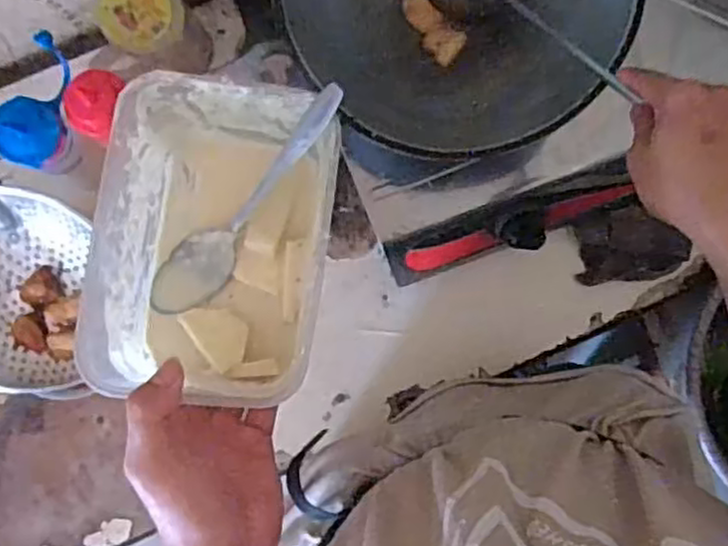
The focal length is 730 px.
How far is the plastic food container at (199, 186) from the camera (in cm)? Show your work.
Edges: (237, 81), (192, 404)
Real span ≈ 18.6 cm
Span in the image = √((237 − 192)² + (404 − 81)²) = 326 px
Depth = focal length × real span ÷ span in the image = 730 × 18.6 ÷ 326 = 41.7 cm
